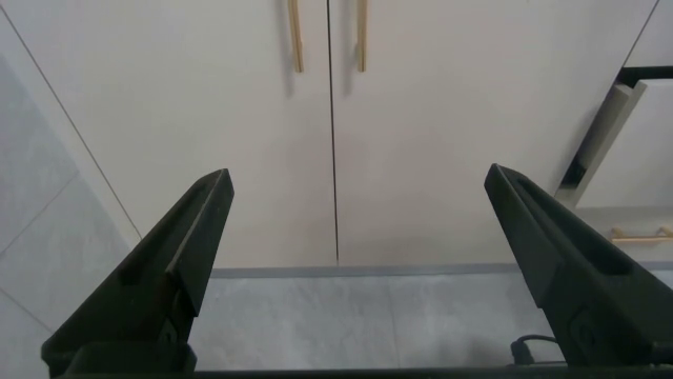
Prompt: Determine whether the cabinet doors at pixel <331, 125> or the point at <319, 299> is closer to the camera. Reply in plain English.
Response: Comparing the cabinet doors at pixel <331, 125> and the point at <319, 299>, the smaller distance from the camera belongs to the cabinet doors at pixel <331, 125>.

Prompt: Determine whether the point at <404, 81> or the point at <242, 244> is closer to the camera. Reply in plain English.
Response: Comparing the point at <404, 81> and the point at <242, 244>, the smaller distance from the camera belongs to the point at <404, 81>.

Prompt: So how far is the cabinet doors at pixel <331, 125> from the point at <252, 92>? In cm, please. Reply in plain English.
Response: The actual distance between the cabinet doors at pixel <331, 125> and the point at <252, 92> is close to 10.8 centimetres.

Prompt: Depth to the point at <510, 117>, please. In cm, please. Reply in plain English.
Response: The z-distance from the camera to the point at <510, 117> is 45.6 centimetres.

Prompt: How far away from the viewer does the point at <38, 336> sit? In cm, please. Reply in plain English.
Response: The distance between the lens and the point at <38, 336> is 47.4 centimetres.

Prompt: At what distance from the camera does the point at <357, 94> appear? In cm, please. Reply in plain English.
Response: Along the camera's viewing axis, the point at <357, 94> is 42.9 centimetres out.

